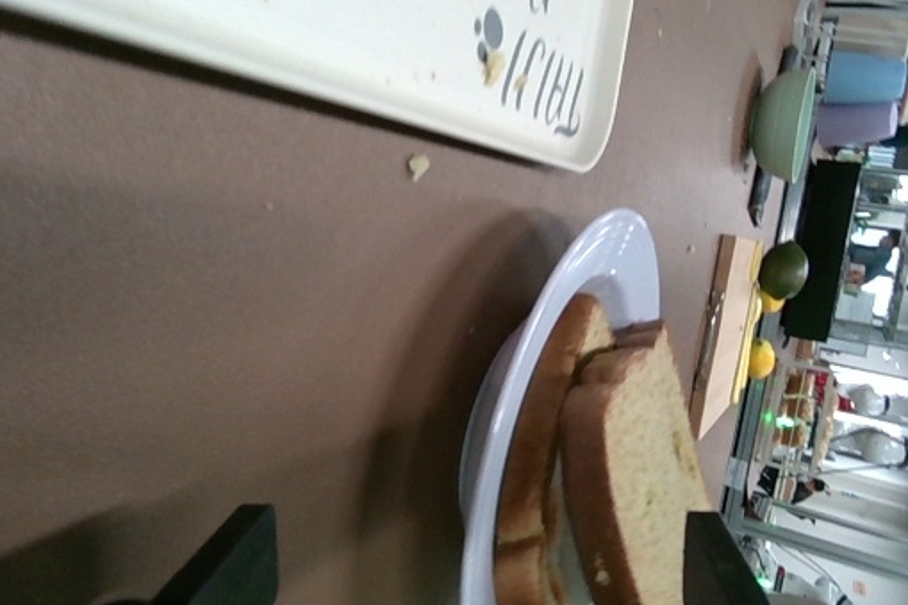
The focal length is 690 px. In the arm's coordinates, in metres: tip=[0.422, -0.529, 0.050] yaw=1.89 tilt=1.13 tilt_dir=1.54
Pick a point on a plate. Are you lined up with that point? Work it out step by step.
Plate: at (600, 268)
Where the gripper would land, going straight down: (293, 476)
Error right in the image: about 0.163 m
Error up in the image: about 0.006 m
Image right, in the arm's axes = (cos(yaw), sin(yaw)) = (cos(1.89), sin(1.89)) = (-0.314, 0.949)
Image up, in the arm's axes = (-sin(yaw), cos(yaw)) = (-0.949, -0.314)
Move = error right * image right + error up * image up = 0.163 * (-0.314, 0.949) + 0.006 * (-0.949, -0.314) = (-0.057, 0.153) m
Goal = tip + move = (0.422, -0.529) + (-0.057, 0.153) = (0.365, -0.376) m
Distance to move = sqrt((-0.057)^2 + 0.153^2) = 0.163 m
Lined up (within 0.02 m)? 0.163 >= 0.02, so no
